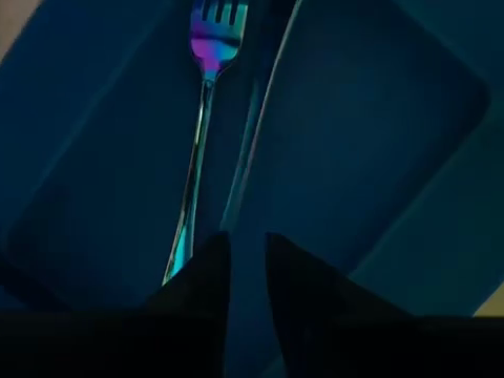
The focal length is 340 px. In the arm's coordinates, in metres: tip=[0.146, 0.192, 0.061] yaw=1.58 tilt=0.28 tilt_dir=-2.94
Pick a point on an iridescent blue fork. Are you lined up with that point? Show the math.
Iridescent blue fork: pixel (212, 36)
Where the gripper would land: (252, 217)
Error right in the picture ~ -0.018 m
Error up in the picture ~ 0.088 m
Picture right, in the arm's axes = (cos(yaw), sin(yaw)) = (cos(1.58), sin(1.58)) = (-0.009, 1.000)
Picture up, in the arm's axes = (-sin(yaw), cos(yaw)) = (-1.000, -0.009)
Move = error right * picture right + error up * picture up = -0.018 * (-0.009, 1.000) + 0.088 * (-1.000, -0.009) = (-0.088, -0.019) m
Target = tip + move = (0.146, 0.192) + (-0.088, -0.019) = (0.058, 0.173) m
Length of the move = sqrt((-0.088)**2 + (-0.019)**2) = 0.090 m
Lined up (within 0.02 m)? 0.090 >= 0.02, so no
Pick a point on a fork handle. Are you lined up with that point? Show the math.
Fork handle: pixel (184, 239)
Where the gripper would land: (252, 217)
Error right in the picture ~ -0.037 m
Error up in the picture ~ -0.012 m
Picture right, in the arm's axes = (cos(yaw), sin(yaw)) = (cos(1.58), sin(1.58)) = (-0.009, 1.000)
Picture up, in the arm's axes = (-sin(yaw), cos(yaw)) = (-1.000, -0.009)
Move = error right * picture right + error up * picture up = -0.037 * (-0.009, 1.000) + (-0.012) * (-1.000, -0.009) = (0.012, -0.037) m
Target = tip + move = (0.146, 0.192) + (0.012, -0.037) = (0.158, 0.155) m
Length of the move = sqrt(0.012**2 + (-0.037)**2) = 0.039 m
Lined up (within 0.02 m)? 0.039 >= 0.02, so no
